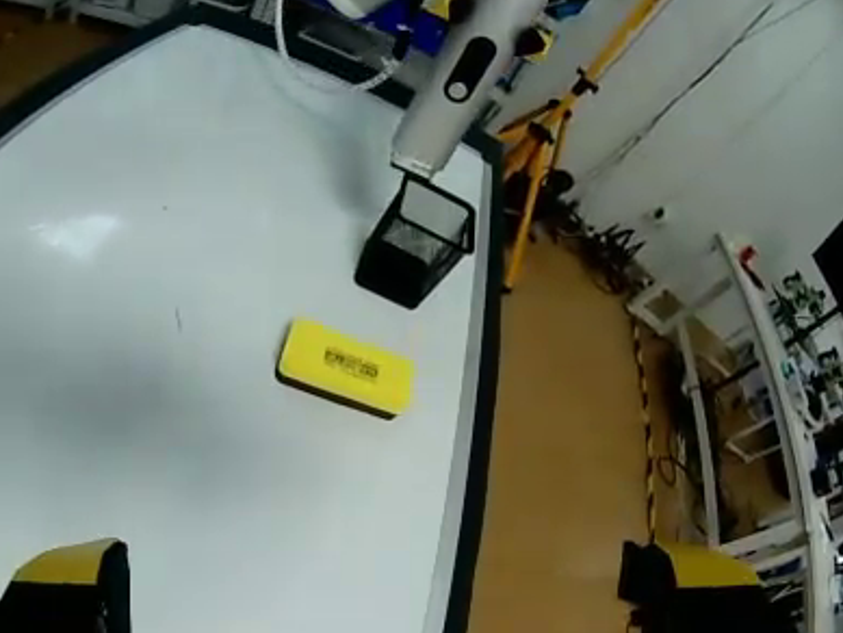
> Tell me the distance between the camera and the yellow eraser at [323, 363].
about 351 mm
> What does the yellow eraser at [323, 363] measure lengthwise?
about 108 mm
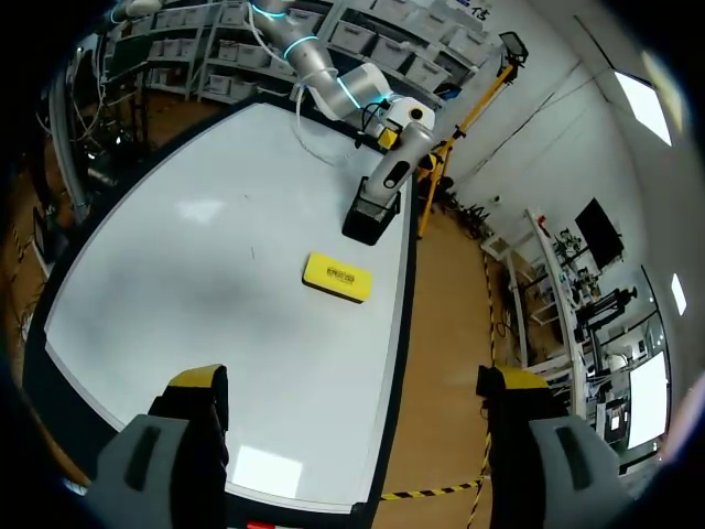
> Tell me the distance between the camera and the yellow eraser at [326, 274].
about 351 mm
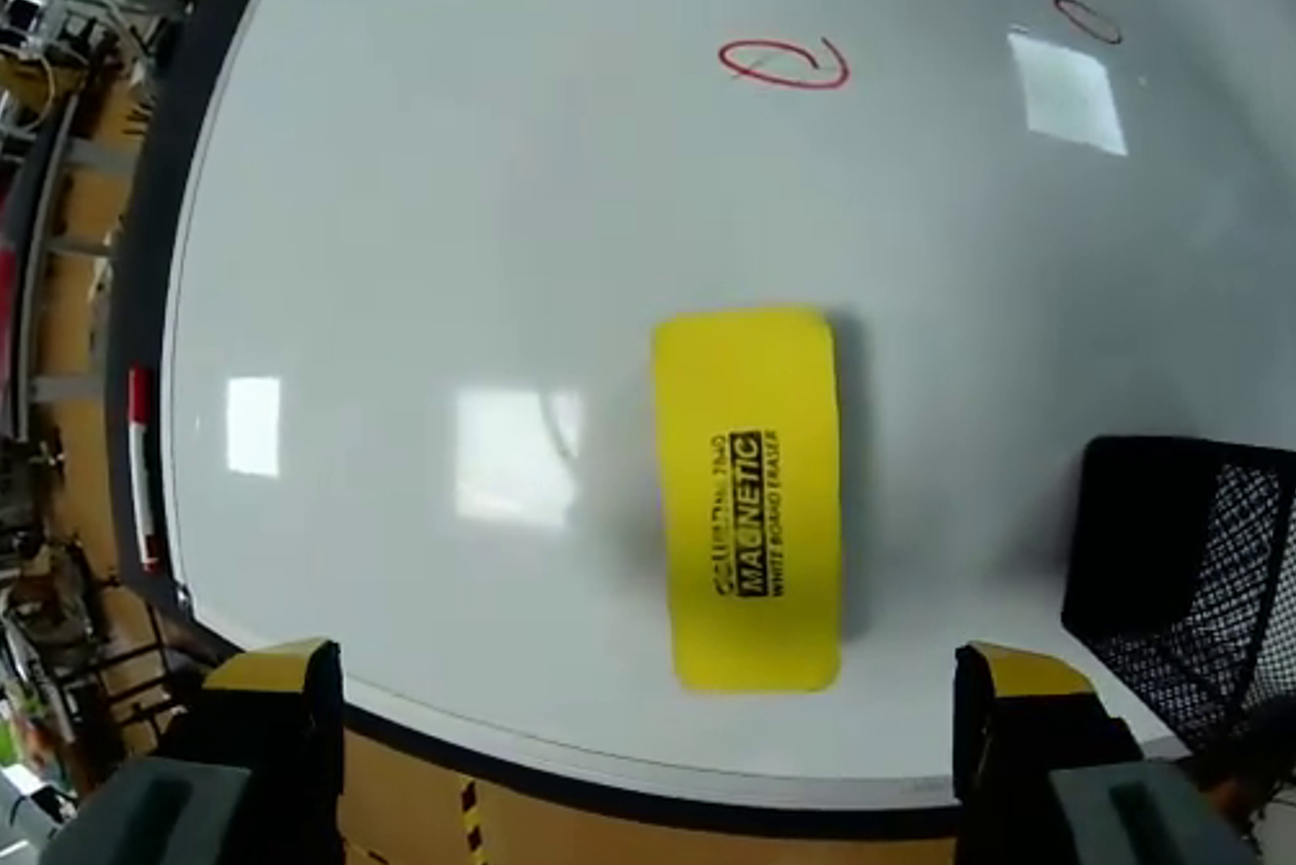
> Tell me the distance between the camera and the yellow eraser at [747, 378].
about 141 mm
